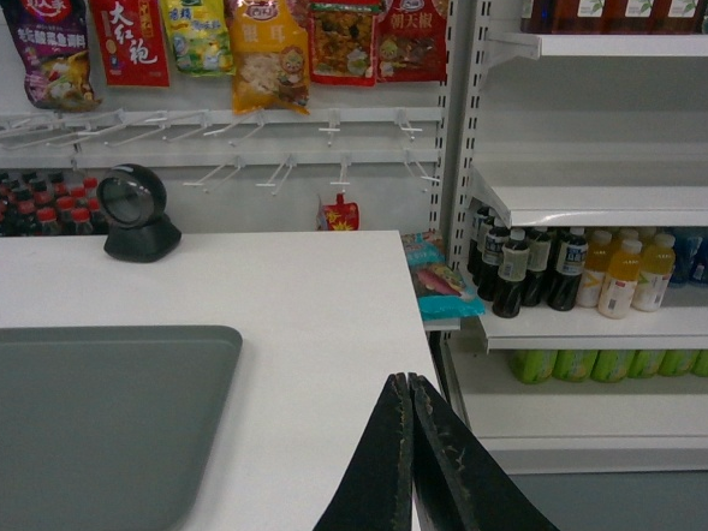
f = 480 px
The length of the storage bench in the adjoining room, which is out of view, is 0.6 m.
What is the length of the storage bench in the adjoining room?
The storage bench in the adjoining room is 0.6 m long.
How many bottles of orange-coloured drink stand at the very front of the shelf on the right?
Two bottles.
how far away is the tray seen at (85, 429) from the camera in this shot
approximately 0.418 metres
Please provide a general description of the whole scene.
The photo shows a shop-like setting with a white table in the foreground and white shelving behind it. Colourful packets hang from a rack at the upper left, while bottled and canned drinks are arranged on the shelves at the right. Dark gripper fingers extend into view from the bottom edge.
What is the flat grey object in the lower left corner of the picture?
A grey tray.
